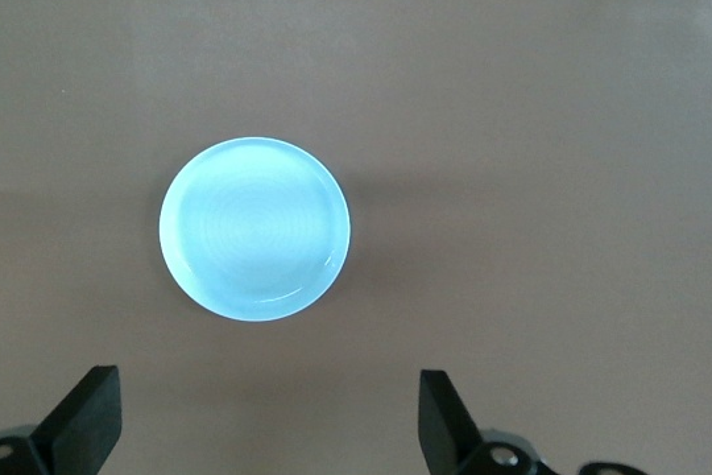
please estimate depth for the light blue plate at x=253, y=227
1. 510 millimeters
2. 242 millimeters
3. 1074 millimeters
1.
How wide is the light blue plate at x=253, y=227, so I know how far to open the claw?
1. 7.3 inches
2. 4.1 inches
1.
